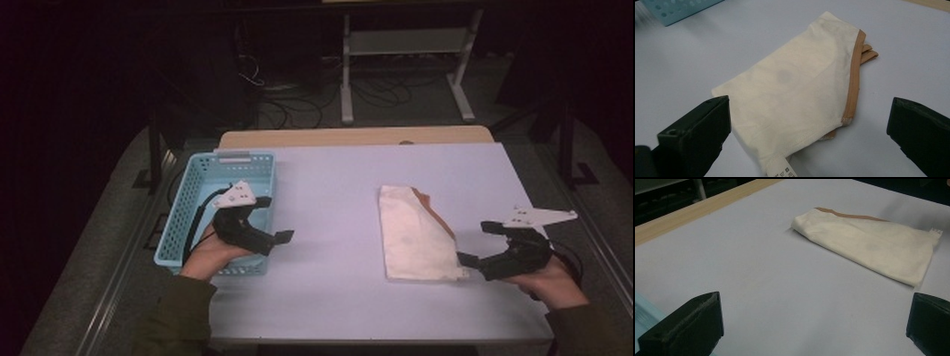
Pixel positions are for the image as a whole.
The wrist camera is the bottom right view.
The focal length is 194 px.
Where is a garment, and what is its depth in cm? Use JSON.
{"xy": [869, 241], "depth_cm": 34.5}
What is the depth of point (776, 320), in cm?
23.3
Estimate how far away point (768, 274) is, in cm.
28.4
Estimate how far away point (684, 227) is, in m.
0.348
